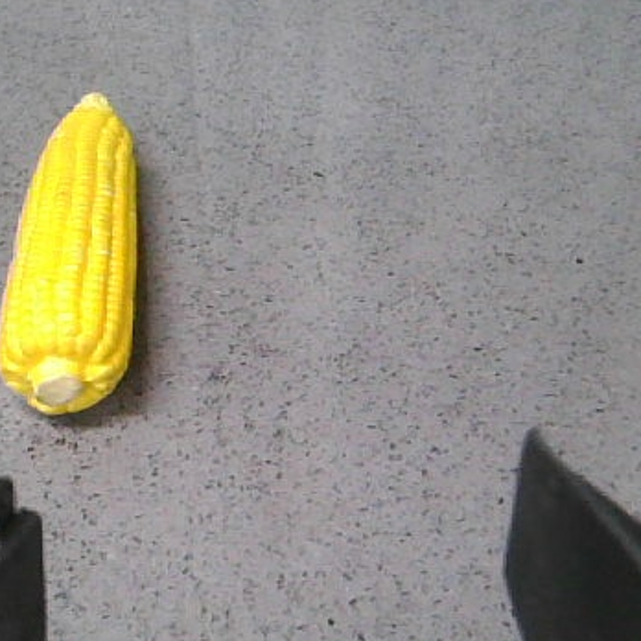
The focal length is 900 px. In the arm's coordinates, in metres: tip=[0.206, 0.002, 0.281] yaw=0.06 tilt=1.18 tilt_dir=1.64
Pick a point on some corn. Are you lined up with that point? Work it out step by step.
Corn: pixel (63, 337)
Going straight down, the gripper lands: below the picture
Error right in the picture ~ -0.073 m
Error up in the picture ~ 0.152 m
Picture right, in the arm's axes = (cos(yaw), sin(yaw)) = (cos(0.06), sin(0.06)) = (0.998, 0.060)
Picture up, in the arm's axes = (-sin(yaw), cos(yaw)) = (-0.060, 0.998)
Move = error right * picture right + error up * picture up = -0.073 * (0.998, 0.060) + 0.152 * (-0.060, 0.998) = (-0.082, 0.147) m
New position = tip + move = (0.206, 0.002) + (-0.082, 0.147) = (0.124, 0.149) m
Length of the move = sqrt((-0.082)**2 + 0.147**2) = 0.168 m
Lined up (within 0.02 m)? 0.168 >= 0.02, so no
